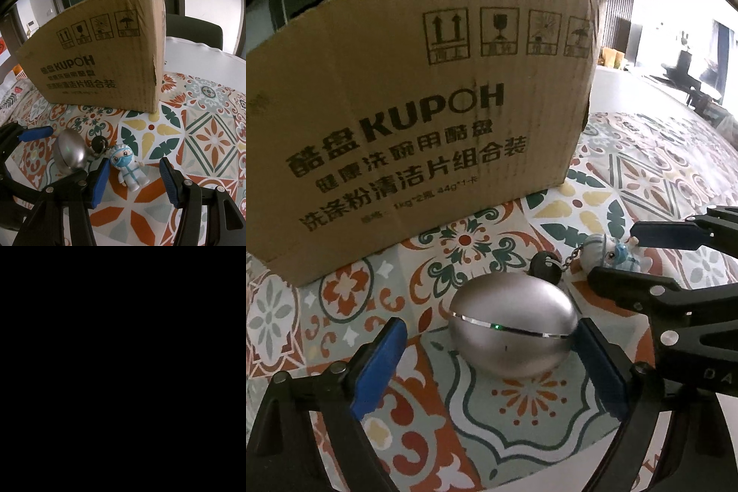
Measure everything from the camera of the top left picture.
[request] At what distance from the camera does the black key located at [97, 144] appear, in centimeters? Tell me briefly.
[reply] The depth of the black key located at [97, 144] is 14.0 cm.
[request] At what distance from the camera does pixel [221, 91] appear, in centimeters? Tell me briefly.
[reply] The depth of pixel [221, 91] is 16.2 cm.
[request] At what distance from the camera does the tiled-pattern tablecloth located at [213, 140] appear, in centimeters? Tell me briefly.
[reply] The depth of the tiled-pattern tablecloth located at [213, 140] is 12.0 cm.
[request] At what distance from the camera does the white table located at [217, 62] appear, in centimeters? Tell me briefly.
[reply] The depth of the white table located at [217, 62] is 22.3 cm.
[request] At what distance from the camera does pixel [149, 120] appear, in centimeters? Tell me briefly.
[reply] The depth of pixel [149, 120] is 15.6 cm.
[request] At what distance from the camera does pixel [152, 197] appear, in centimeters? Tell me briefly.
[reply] The depth of pixel [152, 197] is 10.2 cm.
